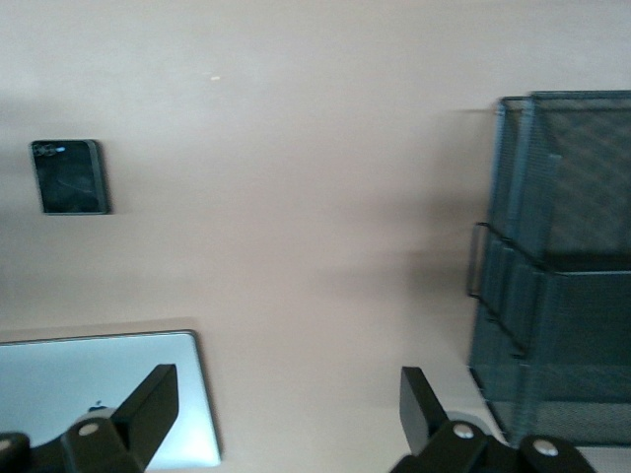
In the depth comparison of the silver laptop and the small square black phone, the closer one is the small square black phone.
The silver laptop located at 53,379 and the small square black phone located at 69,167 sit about 0.291 meters from each other.
